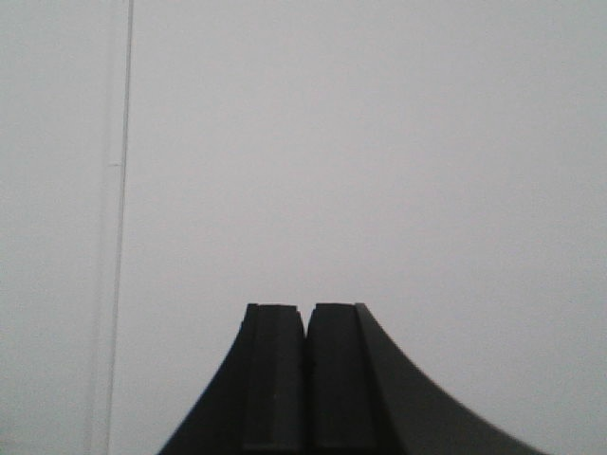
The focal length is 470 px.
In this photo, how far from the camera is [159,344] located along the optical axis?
0.858 m

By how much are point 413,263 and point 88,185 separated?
622mm

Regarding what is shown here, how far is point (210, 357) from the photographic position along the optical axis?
847 mm

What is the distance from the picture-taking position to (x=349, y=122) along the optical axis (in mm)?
861

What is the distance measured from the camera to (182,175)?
882 millimetres

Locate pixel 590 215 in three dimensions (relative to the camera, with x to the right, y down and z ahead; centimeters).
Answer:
(48.5, 0.4, 80.4)

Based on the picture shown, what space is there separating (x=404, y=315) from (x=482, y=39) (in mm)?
514

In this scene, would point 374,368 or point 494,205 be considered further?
point 494,205

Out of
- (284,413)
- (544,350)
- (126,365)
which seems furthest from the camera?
(126,365)

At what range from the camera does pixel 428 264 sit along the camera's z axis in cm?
82.5

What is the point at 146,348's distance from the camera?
2.819 ft

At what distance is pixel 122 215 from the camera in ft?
2.903

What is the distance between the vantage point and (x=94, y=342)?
0.866 metres

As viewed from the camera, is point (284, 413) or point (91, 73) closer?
point (284, 413)

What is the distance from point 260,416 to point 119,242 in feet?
2.878

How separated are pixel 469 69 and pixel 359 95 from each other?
19.9 centimetres

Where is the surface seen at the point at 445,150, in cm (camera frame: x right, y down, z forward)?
(25.1, -11.2, 84.0)

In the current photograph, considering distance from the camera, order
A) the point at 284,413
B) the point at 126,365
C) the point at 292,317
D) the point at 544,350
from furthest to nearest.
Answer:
the point at 126,365 → the point at 544,350 → the point at 292,317 → the point at 284,413

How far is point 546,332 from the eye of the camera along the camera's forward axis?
795 mm

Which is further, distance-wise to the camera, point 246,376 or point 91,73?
point 91,73

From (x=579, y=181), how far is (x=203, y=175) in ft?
2.175

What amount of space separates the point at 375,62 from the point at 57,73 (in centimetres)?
61.3

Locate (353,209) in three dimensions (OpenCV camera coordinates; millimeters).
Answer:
(88, -7, 847)
